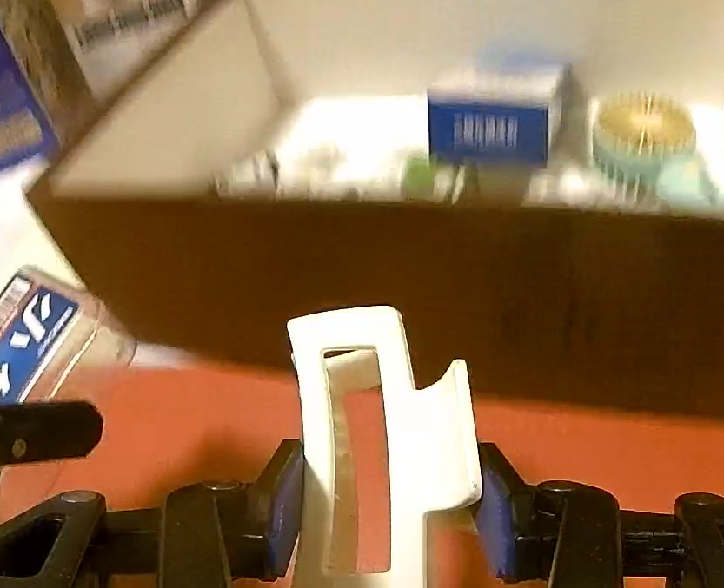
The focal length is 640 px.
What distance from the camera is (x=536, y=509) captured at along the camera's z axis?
9.6 cm

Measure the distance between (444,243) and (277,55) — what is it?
31.1 centimetres

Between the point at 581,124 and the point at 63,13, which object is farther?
the point at 63,13

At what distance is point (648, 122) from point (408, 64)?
0.176 metres

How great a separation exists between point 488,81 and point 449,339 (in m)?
0.168

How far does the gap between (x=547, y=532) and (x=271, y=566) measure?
0.139ft

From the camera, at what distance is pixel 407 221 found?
0.214m

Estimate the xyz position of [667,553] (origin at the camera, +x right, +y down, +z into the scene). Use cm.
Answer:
(4.2, 3.6, 7.8)

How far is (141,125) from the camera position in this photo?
1.162ft

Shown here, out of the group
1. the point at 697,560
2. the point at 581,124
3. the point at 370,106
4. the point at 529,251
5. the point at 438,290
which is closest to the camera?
the point at 697,560

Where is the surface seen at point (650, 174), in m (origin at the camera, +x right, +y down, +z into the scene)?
(0.159, -0.067, 0.331)

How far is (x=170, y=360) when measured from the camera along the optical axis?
1.153 ft

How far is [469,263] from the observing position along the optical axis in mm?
220

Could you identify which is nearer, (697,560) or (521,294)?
(697,560)

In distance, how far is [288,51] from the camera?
18.14 inches

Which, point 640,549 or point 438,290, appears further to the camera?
point 438,290

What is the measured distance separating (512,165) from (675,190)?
0.089m

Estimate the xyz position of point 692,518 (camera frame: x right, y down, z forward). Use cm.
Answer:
(4.5, 3.1, 7.8)

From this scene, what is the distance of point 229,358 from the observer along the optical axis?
330 millimetres

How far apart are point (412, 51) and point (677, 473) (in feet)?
1.063

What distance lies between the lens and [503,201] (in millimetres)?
197

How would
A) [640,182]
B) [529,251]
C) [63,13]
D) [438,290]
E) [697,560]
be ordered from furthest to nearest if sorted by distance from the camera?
1. [63,13]
2. [640,182]
3. [438,290]
4. [529,251]
5. [697,560]

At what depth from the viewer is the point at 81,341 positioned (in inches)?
7.48
